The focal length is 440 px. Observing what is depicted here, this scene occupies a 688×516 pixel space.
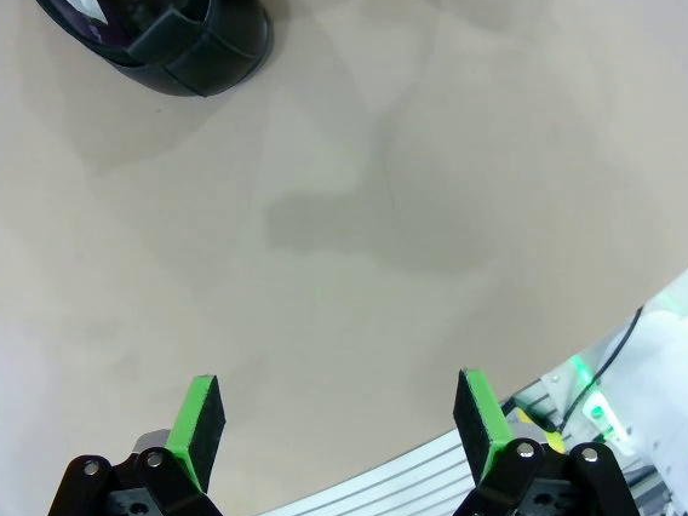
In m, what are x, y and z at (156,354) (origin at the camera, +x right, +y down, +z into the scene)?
(-0.139, 0.072, 0.300)

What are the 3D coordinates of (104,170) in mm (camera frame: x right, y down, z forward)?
(-155, -57, 251)

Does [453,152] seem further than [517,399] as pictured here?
No

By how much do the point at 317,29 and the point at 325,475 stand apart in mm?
331

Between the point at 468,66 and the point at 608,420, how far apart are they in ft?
1.33

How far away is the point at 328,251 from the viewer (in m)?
0.27

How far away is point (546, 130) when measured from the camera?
0.23 m

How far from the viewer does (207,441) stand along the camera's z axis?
110 millimetres

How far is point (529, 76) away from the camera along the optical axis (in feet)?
0.73

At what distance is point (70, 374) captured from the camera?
31.4 cm

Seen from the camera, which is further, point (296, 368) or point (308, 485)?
point (308, 485)

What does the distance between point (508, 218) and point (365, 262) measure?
92 mm

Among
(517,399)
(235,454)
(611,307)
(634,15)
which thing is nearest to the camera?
(634,15)

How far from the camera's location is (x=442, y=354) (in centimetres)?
29.0

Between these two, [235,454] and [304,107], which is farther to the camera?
[235,454]

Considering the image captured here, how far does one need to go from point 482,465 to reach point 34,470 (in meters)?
0.52

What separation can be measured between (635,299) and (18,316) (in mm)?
489

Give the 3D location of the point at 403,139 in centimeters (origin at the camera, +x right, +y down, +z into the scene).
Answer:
(3.4, -6.7, 24.0)

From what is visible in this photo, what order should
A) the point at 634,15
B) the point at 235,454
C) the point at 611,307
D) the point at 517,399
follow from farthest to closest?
1. the point at 517,399
2. the point at 235,454
3. the point at 611,307
4. the point at 634,15

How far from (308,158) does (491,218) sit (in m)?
0.12

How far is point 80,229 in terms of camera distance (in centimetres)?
26.7

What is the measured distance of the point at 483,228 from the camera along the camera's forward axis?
25.7 centimetres

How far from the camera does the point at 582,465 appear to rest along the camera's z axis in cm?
8.0
